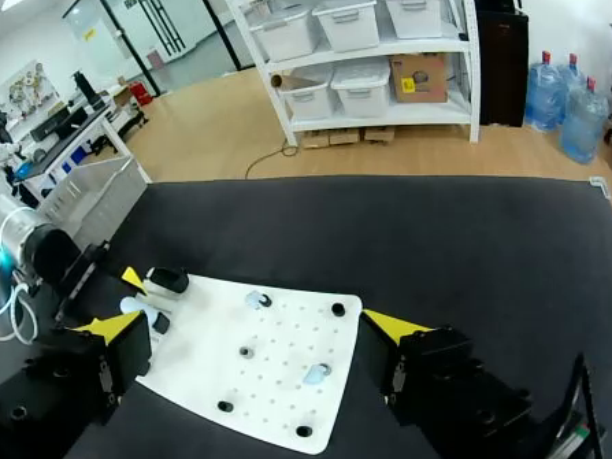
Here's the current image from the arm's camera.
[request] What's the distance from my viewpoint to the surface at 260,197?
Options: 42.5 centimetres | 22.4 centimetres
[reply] 42.5 centimetres
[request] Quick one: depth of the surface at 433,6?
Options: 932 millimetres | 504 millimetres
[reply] 932 millimetres
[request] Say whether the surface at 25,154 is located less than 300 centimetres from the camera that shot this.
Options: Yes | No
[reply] Yes
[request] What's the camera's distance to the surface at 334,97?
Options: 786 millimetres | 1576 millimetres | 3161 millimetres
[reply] 1576 millimetres
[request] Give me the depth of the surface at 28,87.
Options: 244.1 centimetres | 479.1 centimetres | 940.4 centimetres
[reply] 244.1 centimetres
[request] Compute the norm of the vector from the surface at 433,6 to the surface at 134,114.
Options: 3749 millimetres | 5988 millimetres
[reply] 3749 millimetres
